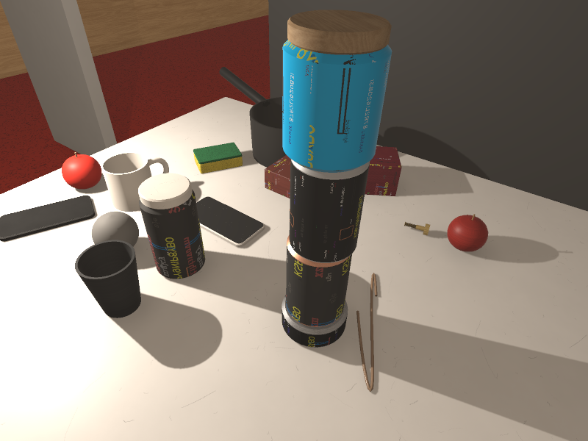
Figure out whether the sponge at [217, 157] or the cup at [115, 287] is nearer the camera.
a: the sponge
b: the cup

b: the cup

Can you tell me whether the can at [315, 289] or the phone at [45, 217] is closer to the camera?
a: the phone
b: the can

b: the can

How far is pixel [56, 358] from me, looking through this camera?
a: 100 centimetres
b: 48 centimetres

b: 48 centimetres

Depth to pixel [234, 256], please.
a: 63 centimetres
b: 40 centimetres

a: 63 centimetres

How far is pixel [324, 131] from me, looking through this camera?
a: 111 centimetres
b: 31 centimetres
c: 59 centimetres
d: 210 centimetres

b: 31 centimetres

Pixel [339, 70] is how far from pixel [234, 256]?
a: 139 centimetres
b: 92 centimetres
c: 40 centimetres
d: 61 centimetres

c: 40 centimetres

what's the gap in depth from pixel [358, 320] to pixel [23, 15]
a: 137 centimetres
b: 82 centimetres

a: 137 centimetres

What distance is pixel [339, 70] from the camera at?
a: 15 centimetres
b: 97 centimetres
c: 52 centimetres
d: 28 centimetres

d: 28 centimetres

